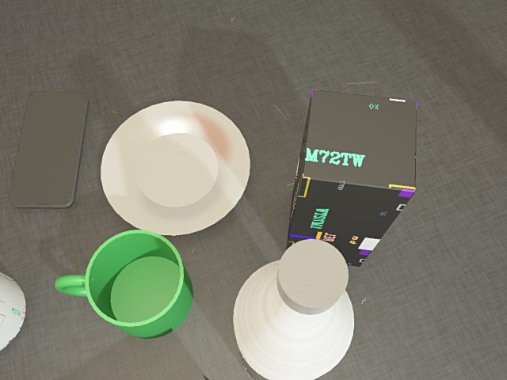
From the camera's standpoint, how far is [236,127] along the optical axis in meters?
0.579

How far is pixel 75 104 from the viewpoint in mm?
597

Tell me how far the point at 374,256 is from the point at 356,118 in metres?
0.210

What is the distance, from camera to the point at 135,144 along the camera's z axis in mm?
577

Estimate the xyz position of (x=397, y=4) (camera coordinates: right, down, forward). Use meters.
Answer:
(0.182, -0.236, 0.666)

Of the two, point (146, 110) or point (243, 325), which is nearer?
point (243, 325)

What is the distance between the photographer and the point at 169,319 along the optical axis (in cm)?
46.4

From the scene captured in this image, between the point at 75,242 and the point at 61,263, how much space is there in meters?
0.025

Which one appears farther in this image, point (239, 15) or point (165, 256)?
point (239, 15)

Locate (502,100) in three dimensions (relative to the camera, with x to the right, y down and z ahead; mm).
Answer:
(290, -105, 611)

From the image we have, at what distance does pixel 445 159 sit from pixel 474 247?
0.102 metres

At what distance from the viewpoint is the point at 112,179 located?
55.6 centimetres

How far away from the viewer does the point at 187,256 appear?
0.537m

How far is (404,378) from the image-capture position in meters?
0.492

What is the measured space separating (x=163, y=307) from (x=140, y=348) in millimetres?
43

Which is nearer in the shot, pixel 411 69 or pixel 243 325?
pixel 243 325

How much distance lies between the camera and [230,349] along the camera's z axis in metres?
0.501
